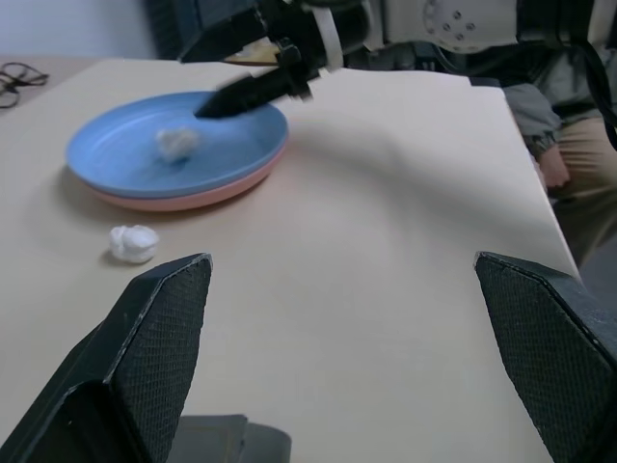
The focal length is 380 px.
Q1. Looking at this photo, what's the depth of the pink plate at (198, 199)? Report lengths in cm.
A1. 28.7 cm

Q2. the depth at the person at (565, 146)? Report lengths in cm.
A2. 86.2 cm

Q3. What is the distance between the camera and the point at (549, 262)? Report lengths in cm.
A3. 25.7 cm

